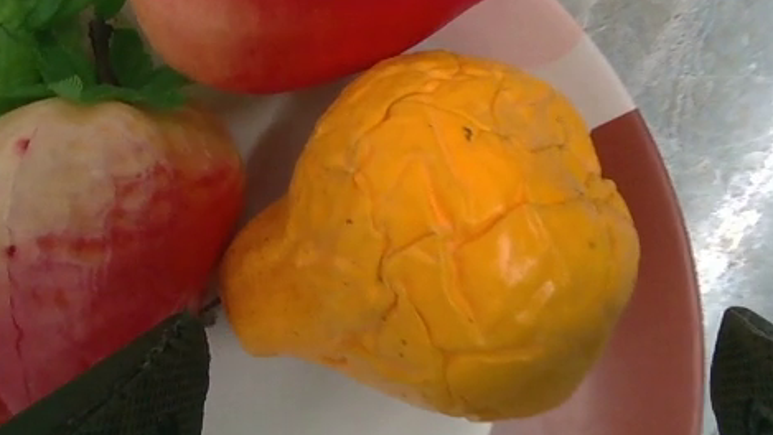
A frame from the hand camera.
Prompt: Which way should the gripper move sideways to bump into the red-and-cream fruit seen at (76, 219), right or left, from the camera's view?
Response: Left

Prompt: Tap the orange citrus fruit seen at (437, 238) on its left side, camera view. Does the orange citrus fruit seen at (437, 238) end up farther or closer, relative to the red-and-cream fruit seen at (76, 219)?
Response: Farther

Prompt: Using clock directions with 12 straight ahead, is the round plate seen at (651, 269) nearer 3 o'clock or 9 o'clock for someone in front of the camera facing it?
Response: 9 o'clock

